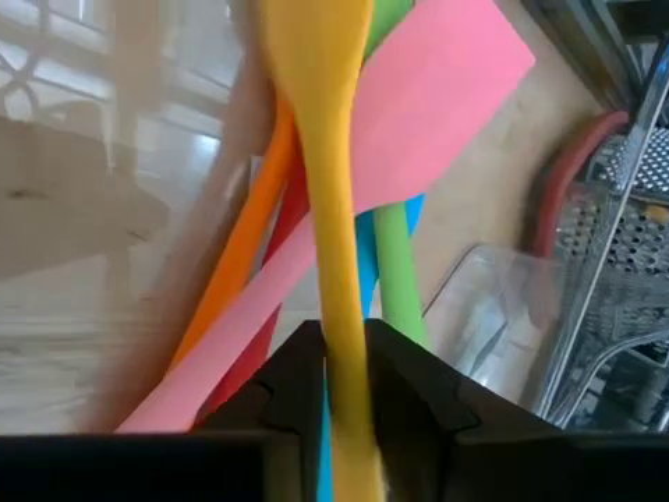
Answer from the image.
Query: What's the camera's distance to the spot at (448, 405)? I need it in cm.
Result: Around 7 centimetres
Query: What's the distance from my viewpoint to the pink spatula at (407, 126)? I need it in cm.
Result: Around 12 centimetres
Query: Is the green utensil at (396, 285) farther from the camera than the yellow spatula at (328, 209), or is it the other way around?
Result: The green utensil
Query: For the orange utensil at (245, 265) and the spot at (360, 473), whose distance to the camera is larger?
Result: The orange utensil at (245, 265)
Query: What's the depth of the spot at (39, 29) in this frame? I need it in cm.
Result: Around 9 centimetres
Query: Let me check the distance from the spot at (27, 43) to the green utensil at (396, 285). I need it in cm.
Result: Around 11 centimetres
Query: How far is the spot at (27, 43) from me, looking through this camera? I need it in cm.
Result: Around 9 centimetres
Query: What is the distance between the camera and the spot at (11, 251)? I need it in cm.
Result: Around 10 centimetres
